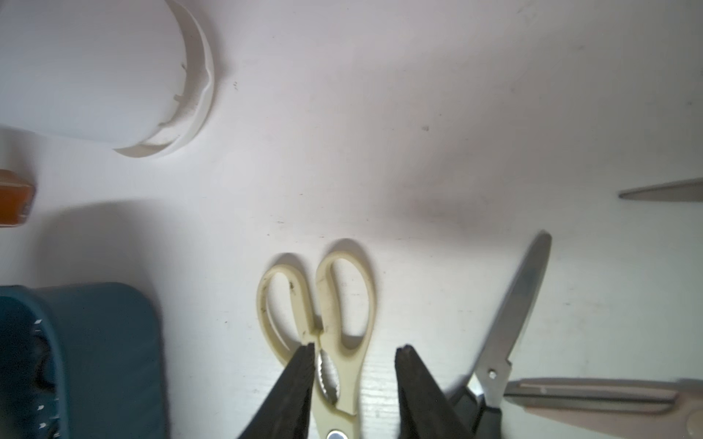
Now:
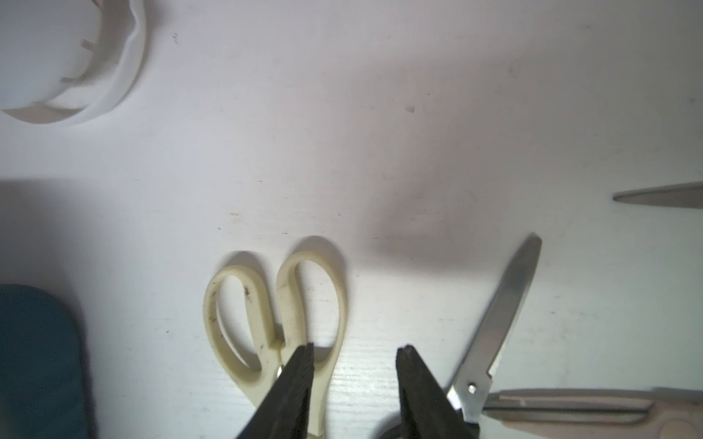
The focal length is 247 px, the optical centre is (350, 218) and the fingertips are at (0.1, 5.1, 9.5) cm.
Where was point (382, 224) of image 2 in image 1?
[404, 226]
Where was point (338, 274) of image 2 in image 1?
[368, 271]
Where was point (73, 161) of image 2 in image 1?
[158, 184]
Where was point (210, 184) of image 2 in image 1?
[261, 198]
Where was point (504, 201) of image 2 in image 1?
[514, 202]
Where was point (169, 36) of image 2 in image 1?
[231, 84]
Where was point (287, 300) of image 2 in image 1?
[325, 292]
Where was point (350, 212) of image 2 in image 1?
[376, 217]
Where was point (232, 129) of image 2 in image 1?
[278, 153]
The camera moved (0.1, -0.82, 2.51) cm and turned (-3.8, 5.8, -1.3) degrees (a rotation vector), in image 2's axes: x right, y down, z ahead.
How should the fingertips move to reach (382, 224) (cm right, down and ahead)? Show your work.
In image 1: (404, 226)
Lens distortion: small
With the camera's turn undone = (404, 226) rotated by (3.8, -5.8, 1.3) degrees = (378, 211)
Shift in y = 211 - 224 = -13 px
Pixels from centre = 211 - 218 = -7 px
Depth = (focal length * move down - pixels from centre * move ahead) / shift = (247 * (-0.82) - (-7) * 2.51) / (-13) = (-202.54 - (-17.57)) / (-13) = -184.97 / (-13) = 14.2 cm
Right of the camera = (x - centre x) * depth / focal length = (382 - 350) * 14.2 / 247 = 1.8 cm
Down from the camera = (y - centre y) * depth / focal length = (224 - 218) * 14.2 / 247 = 0.3 cm
Offset = (right, down, depth) - fingertips = (1.8, 0.3, 14.2) - (0.1, 5.1, 9.5) = (1.7, -4.8, 4.7) cm
Between the fingers? no
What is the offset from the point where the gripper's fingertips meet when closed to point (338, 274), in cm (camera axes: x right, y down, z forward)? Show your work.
In image 1: (368, 271)
Lens distortion: small
With the camera's turn undone = (368, 271) rotated by (3.8, -5.8, 1.3) degrees = (342, 254)
Shift in y = 254 - 274 = -20 px
Pixels from centre = 254 - 218 = 36 px
Depth = (focal length * move down - pixels from centre * move ahead) / shift = (247 * (-0.82) - 36 * 2.51) / (-20) = (-202.54 - 90.36) / (-20) = -292.9 / (-20) = 14.6 cm
Right of the camera ≈ -0.7 cm
Down from the camera ≈ 3.1 cm
Offset = (right, down, depth) - fingertips = (-0.7, 3.1, 14.6) - (0.1, 5.1, 9.5) = (-0.8, -2.0, 5.1) cm
Between the fingers? no
